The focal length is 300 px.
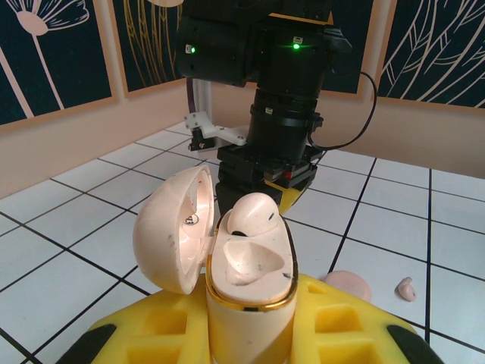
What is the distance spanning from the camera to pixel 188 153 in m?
0.640

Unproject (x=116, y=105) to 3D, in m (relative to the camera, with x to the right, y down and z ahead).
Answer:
(-0.261, -0.165, 0.625)

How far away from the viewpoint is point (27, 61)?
464 mm

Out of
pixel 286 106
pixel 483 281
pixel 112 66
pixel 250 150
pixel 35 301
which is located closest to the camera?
pixel 286 106

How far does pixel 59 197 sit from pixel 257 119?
1.258 feet

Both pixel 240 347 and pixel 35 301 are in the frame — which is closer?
pixel 240 347

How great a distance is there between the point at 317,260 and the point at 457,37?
1.613 feet

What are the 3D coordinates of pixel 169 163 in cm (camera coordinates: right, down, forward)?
(-14.2, -4.0, 59.5)

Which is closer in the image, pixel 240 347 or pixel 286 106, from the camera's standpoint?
pixel 240 347

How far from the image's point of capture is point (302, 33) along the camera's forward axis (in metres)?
0.225

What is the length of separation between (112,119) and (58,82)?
0.422 feet

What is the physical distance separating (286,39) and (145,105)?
0.536m

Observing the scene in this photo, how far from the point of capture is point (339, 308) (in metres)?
0.071

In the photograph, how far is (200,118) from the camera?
0.316m

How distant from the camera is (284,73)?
0.241m

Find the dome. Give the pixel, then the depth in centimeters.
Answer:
(348, 285), 30.4 centimeters

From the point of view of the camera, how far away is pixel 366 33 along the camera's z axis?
59.8 centimetres

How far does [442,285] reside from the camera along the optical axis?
1.075 feet

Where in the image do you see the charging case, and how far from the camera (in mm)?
[250,302], 63 mm
